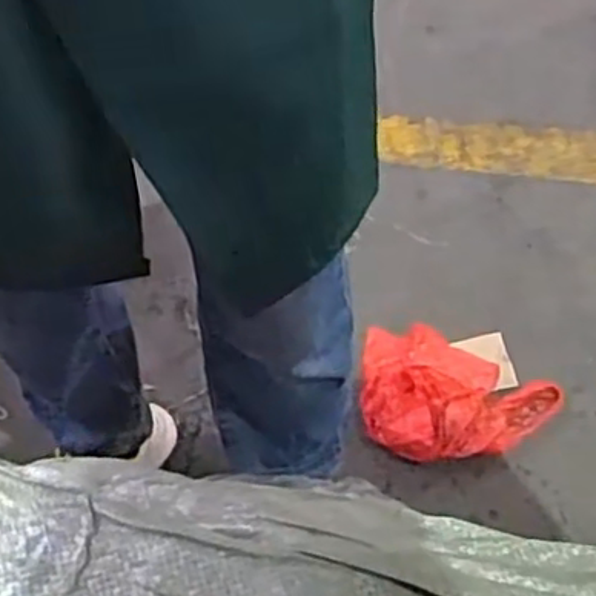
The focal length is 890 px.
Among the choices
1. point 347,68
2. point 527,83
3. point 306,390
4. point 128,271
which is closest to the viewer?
point 347,68

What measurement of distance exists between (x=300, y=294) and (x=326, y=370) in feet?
0.335

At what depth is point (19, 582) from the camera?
407mm

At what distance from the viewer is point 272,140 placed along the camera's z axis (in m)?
0.541

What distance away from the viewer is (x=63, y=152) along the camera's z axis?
53.5 centimetres

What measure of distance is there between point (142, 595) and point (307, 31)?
12.13 inches

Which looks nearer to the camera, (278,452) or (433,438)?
(278,452)

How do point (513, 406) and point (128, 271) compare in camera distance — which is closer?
point (128, 271)

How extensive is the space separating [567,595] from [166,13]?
0.346 metres

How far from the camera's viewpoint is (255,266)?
0.580 metres

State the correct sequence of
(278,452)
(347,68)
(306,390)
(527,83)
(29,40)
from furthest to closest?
1. (527,83)
2. (278,452)
3. (306,390)
4. (347,68)
5. (29,40)

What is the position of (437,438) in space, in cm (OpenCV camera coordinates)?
(16.5, 16.7, 104.3)

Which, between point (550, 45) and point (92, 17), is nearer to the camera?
point (92, 17)

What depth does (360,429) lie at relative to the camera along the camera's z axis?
3.654 feet

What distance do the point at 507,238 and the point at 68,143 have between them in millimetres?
865

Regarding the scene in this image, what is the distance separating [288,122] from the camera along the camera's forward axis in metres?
0.538

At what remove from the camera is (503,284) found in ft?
4.062

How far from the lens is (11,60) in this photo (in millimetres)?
474

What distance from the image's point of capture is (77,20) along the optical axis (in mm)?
468

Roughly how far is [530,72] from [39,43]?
116.0cm

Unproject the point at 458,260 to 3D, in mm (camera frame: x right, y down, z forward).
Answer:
(227, -53, 1252)

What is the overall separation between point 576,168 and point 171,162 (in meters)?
0.926

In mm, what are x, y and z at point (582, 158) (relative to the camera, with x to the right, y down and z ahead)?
(428, -209, 1326)
